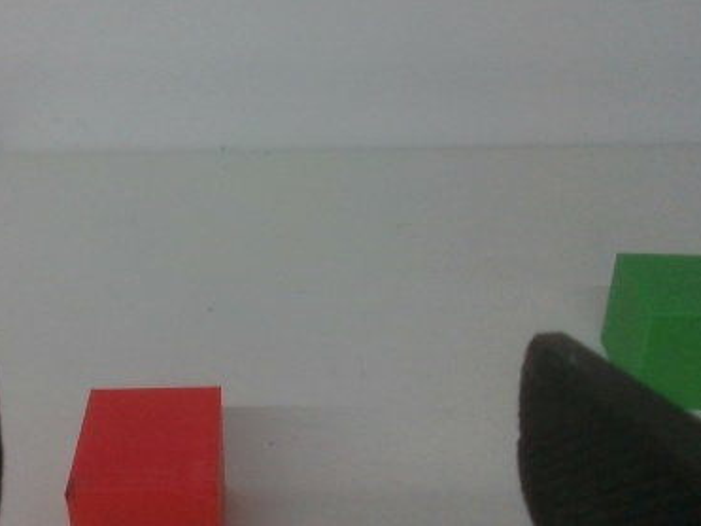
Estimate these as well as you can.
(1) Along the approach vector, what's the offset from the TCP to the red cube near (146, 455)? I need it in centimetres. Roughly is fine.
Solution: 12
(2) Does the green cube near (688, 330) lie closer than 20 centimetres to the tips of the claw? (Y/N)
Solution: N
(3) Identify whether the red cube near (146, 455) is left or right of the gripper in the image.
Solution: left
